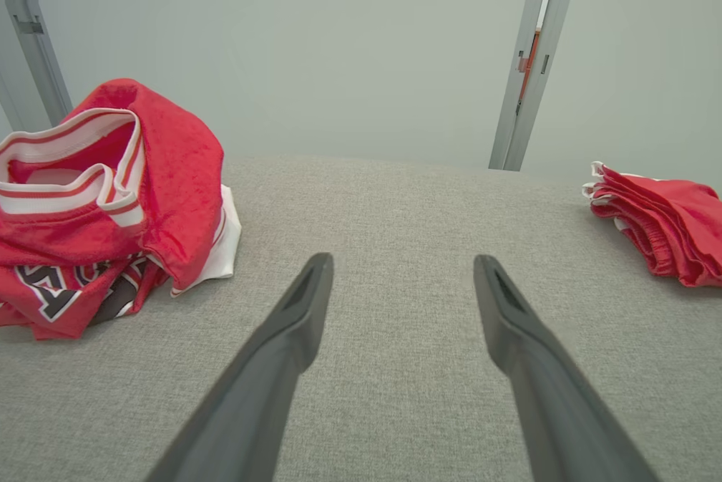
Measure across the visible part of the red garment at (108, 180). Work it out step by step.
Real span ≈ 17.9 cm
Edges: (35, 335), (151, 90)
Span in pixels = √((151 - 35)² + (335 - 90)²) = 271 px
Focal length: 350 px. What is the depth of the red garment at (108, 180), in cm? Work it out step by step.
Distance from the camera = focal length × real span / span in pixels = 350 × 17.9 / 271 = 23.1 cm
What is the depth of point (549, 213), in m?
0.38
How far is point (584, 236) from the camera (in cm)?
34.0
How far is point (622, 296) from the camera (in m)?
0.27
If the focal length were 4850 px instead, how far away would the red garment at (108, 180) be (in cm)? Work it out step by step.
Distance from the camera = focal length × real span / span in pixels = 4850 × 17.9 / 271 = 320.4 cm
